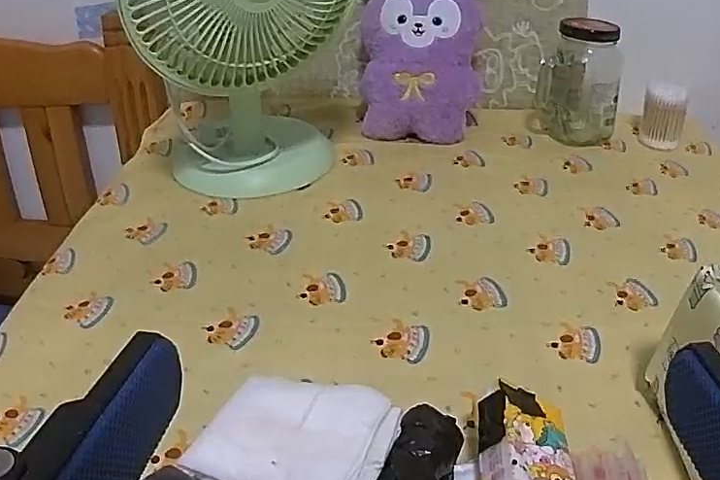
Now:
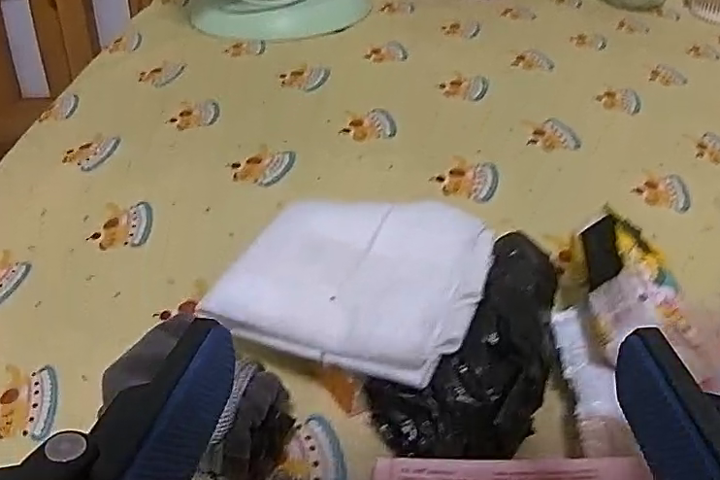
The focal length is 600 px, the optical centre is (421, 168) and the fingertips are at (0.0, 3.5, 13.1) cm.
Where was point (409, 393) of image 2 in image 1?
out of view
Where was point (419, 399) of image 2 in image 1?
out of view
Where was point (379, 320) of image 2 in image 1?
[307, 479]
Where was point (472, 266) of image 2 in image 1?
[378, 439]
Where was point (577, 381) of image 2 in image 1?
out of view
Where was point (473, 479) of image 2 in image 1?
out of view
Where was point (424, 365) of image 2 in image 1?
out of view
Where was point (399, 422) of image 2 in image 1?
out of view
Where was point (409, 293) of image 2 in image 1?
[329, 459]
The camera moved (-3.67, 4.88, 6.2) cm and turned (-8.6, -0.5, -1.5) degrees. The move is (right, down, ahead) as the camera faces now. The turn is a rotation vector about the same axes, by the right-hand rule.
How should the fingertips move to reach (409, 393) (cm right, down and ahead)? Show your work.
Same point in image 1: out of view, so can't triangulate
Depth ≈ 18.7 cm
Right of the camera ≈ -0.4 cm
Down from the camera ≈ 7.4 cm
From the fingertips = (right, down, depth) - fingertips = (-0.4, 7.4, 18.7) - (0.0, 3.5, 13.1) = (-0.4, 3.9, 5.6) cm
Between the fingers? no
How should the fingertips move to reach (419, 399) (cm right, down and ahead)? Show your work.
Same point in image 1: out of view, so can't triangulate
Depth ≈ 18.5 cm
Right of the camera ≈ -0.1 cm
Down from the camera ≈ 7.5 cm
From the fingertips = (right, down, depth) - fingertips = (-0.1, 7.5, 18.5) - (0.0, 3.5, 13.1) = (-0.1, 4.0, 5.4) cm
Between the fingers? no
